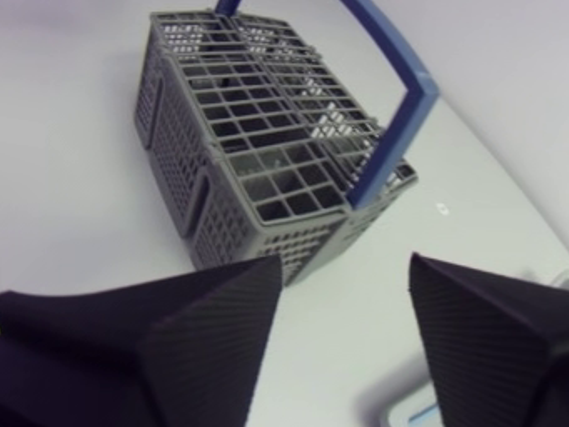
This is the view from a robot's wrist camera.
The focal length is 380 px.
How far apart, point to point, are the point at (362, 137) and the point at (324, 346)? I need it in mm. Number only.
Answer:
170
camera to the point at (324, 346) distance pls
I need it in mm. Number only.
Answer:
298
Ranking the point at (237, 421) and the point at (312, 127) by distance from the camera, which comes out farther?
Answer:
point at (312, 127)
